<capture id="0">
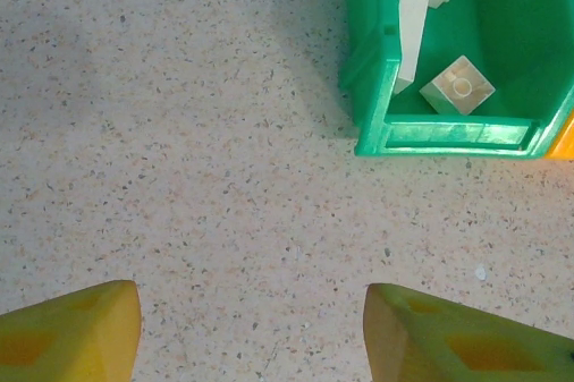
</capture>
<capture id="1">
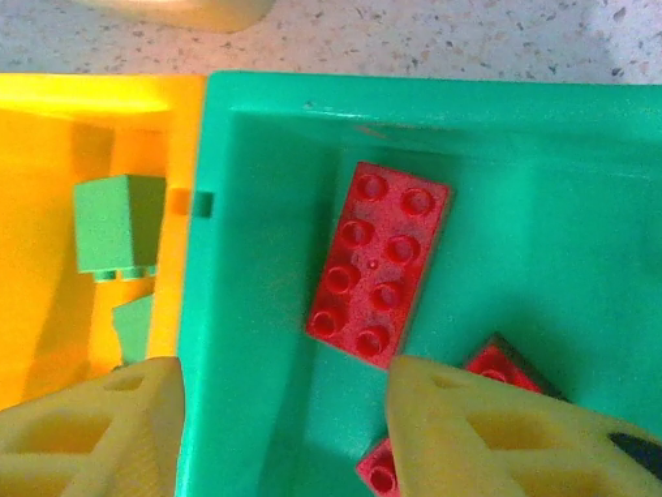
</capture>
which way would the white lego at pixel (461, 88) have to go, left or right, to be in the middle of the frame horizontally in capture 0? Left.
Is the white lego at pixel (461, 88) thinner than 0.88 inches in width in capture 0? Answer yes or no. No.
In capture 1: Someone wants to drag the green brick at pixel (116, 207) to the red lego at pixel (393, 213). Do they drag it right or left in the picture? Right.
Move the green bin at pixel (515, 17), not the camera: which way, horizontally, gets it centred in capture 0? Left.
